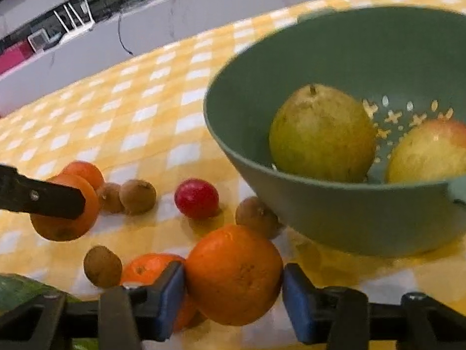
[INFO] shallower of the green bowl and the brown kiwi near 252,212: The brown kiwi.
[INFO] the small red tomato aperture needed: 3.0 centimetres.
[INFO] the cucumber near 2,293 depth: 21.0 centimetres.
